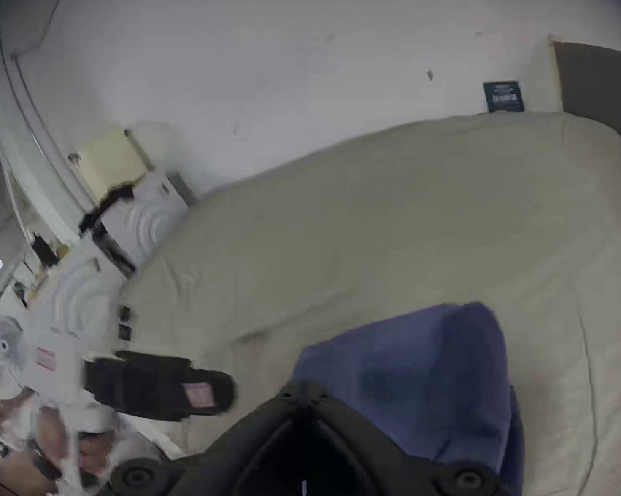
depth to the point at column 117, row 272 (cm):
101
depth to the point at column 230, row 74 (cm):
97
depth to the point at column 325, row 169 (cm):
77
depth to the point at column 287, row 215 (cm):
61
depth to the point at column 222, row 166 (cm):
137
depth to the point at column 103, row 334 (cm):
86
